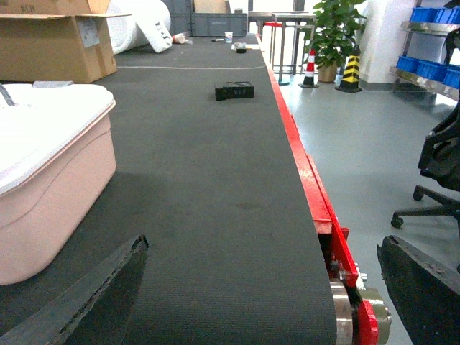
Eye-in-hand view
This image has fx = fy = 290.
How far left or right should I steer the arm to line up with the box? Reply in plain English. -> Estimate: 22.9 centimeters left.
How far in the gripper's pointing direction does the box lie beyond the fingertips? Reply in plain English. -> Roughly 19.8 centimeters ahead of the tips.
